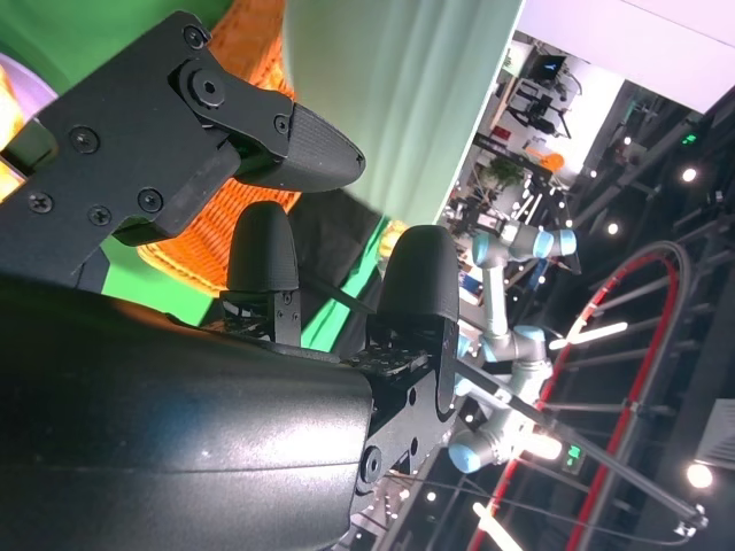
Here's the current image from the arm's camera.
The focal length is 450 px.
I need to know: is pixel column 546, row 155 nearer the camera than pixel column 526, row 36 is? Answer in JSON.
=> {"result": false}
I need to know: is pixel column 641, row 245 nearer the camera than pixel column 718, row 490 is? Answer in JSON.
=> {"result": false}
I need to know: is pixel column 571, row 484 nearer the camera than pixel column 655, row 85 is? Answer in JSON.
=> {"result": false}
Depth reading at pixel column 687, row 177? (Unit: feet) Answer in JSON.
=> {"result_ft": 14.4}
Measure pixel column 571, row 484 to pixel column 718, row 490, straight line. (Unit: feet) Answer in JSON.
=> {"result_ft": 5.7}
